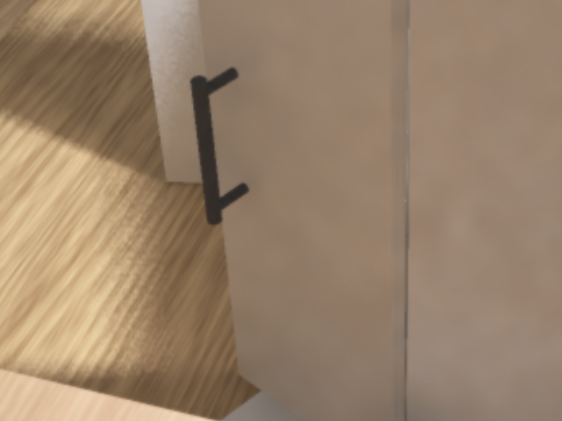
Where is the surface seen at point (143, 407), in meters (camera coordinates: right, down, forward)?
(-0.039, 0.056, 0.386)

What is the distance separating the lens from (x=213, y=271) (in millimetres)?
1197

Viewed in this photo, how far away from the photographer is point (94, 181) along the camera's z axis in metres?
1.299

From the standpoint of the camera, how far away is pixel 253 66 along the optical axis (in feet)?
2.796

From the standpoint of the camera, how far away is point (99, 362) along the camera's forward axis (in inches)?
44.24

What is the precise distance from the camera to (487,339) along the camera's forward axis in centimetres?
92.1

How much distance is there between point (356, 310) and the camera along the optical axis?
915 millimetres

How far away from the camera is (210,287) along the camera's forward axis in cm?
118.2

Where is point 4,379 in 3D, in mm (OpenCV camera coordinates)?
(-80, 49, 397)

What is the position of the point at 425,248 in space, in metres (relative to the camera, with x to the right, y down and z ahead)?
(0.093, 0.024, 0.856)

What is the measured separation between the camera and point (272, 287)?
3.222ft

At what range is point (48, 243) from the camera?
1.237 metres
